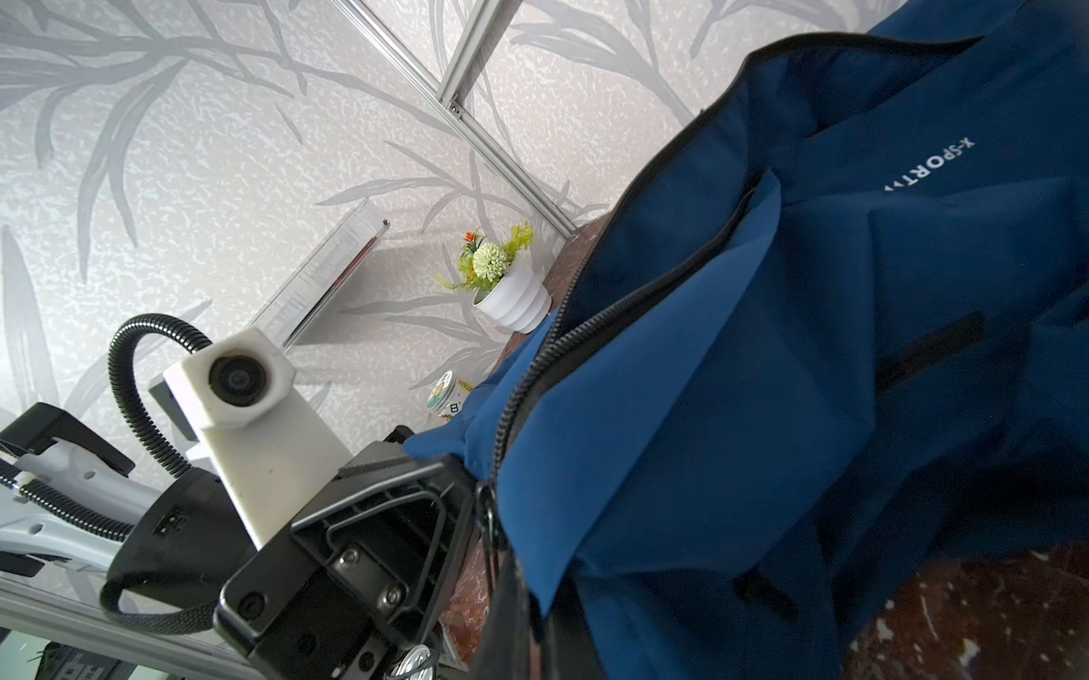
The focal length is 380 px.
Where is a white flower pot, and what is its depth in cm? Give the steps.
Pixel: (516, 303)
Edge pixels: (496, 320), (539, 279)
Span in the image = √((539 − 496)² + (320 − 279)²) = 59 px
True span ≈ 11.1 cm
Depth = focal length × true span ÷ span in the image = 380 × 11.1 ÷ 59 = 71.5 cm
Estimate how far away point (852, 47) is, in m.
0.207
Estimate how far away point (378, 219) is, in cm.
67.5
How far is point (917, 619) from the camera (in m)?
0.177
